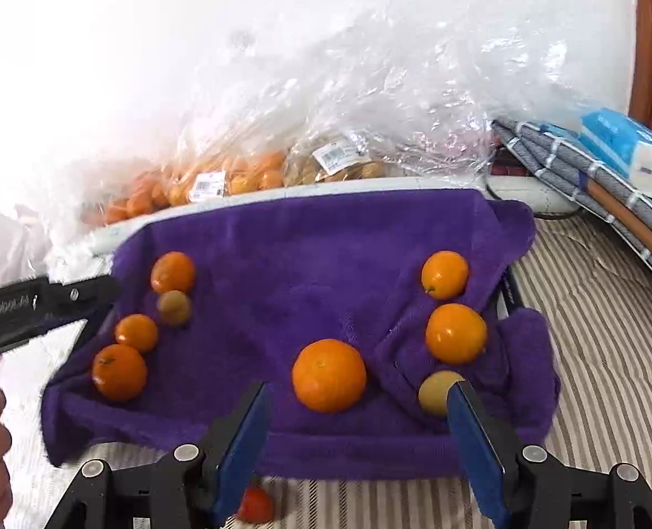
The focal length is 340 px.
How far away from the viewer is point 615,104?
0.340 meters

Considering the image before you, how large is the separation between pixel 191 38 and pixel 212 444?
465 millimetres

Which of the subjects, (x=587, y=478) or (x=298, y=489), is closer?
(x=587, y=478)

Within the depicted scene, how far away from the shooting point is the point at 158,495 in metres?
0.055

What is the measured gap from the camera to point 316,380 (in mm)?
166

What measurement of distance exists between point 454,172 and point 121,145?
1.559ft

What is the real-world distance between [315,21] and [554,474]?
0.451 metres

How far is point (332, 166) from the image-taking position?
0.334 metres

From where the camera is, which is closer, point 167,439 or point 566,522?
point 566,522

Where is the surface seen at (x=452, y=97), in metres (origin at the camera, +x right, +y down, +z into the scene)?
(0.109, -0.155, 0.265)

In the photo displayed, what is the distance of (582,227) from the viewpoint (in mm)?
255

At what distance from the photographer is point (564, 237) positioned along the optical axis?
25.0 centimetres

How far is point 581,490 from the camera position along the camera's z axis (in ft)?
0.164

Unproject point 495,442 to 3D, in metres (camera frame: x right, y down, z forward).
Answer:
(0.042, 0.044, 0.069)

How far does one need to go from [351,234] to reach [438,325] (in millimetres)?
126

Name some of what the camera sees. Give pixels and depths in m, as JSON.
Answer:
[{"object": "big orange", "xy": [329, 375], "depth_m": 0.166}, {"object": "purple towel", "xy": [298, 254], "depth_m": 0.279}, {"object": "yellowish fruit", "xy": [438, 392], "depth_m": 0.151}, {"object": "blue-white pack", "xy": [635, 156], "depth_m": 0.207}, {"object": "small orange fruit", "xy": [255, 505], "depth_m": 0.132}, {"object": "striped bedding", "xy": [629, 420], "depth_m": 0.125}]

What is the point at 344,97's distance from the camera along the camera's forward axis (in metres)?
0.339

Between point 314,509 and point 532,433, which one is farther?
point 314,509
